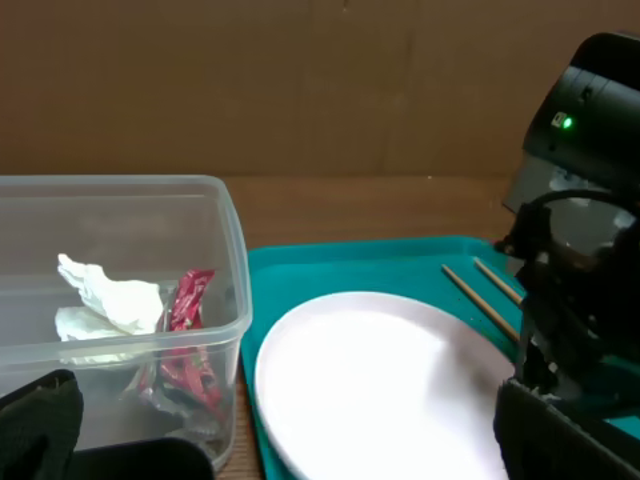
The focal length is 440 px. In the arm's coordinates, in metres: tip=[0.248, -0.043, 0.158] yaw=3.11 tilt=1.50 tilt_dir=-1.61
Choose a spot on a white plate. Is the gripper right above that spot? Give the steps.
White plate: at (379, 375)
Where the gripper would land: below the picture
Gap right in the picture: about 0.079 m
Gap up in the picture: about 0.154 m
Picture right, in the arm's axes = (cos(yaw), sin(yaw)) = (cos(3.11), sin(3.11)) = (-1.000, 0.032)
Picture up, in the arm's axes = (-sin(yaw), cos(yaw)) = (-0.032, -1.000)
Move = gap right * picture right + gap up * picture up = 0.079 * (-1.000, 0.032) + 0.154 * (-0.032, -1.000) = (-0.084, -0.151) m
Target = tip + move = (0.248, -0.043) + (-0.084, -0.151) = (0.164, -0.194) m
Distance to move = sqrt((-0.084)^2 + (-0.151)^2) = 0.173 m
Lined up (within 0.02 m)? 0.173 >= 0.02, so no
